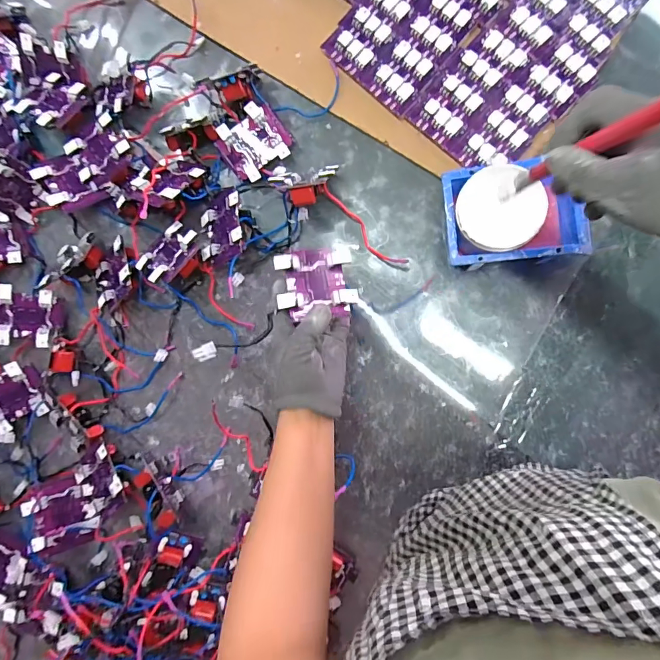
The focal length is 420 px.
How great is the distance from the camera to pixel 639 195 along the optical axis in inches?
10.21

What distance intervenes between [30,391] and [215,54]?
57.5cm

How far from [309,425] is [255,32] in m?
0.582

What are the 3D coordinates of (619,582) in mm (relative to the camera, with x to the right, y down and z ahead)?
(143, 123, 202)

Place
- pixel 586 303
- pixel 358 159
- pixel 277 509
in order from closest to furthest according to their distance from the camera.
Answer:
1. pixel 277 509
2. pixel 586 303
3. pixel 358 159

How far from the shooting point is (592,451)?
519mm

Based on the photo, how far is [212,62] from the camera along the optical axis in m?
0.637

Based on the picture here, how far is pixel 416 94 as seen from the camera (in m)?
0.561

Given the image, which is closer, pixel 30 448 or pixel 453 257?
pixel 453 257

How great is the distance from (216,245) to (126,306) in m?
0.185

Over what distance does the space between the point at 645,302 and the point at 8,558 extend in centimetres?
95.4

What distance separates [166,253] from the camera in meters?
0.592

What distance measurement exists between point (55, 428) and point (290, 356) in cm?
45.9

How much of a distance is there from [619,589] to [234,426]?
1.605 ft

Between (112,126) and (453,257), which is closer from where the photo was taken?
(453,257)

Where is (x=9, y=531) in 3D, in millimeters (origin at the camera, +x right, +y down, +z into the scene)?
(-477, 300, 653)

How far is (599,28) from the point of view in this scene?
1.717 ft

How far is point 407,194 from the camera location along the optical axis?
1.898ft

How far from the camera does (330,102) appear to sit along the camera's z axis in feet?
1.958

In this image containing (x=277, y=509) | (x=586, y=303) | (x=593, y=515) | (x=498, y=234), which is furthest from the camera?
(x=586, y=303)

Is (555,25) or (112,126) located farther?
(112,126)

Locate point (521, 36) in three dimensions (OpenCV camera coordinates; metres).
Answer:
(0.257, -0.393, 0.539)

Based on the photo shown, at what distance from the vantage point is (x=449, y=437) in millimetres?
553
